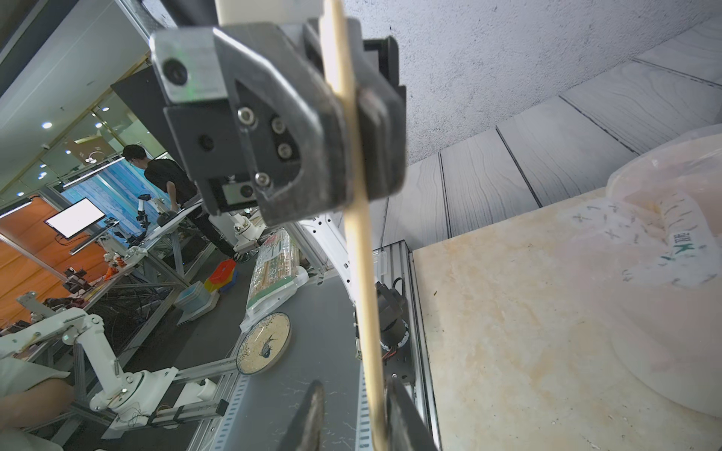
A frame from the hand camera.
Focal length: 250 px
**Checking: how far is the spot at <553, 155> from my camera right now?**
58.9 cm

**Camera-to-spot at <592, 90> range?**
51.2 cm

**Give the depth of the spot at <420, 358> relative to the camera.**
49.2 cm

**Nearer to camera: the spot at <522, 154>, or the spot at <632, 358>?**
the spot at <632, 358>

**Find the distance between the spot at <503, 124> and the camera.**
56.4 cm

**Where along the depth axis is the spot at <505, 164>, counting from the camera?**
61.3 cm

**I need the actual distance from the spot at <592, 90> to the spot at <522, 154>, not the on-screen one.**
15.2 cm

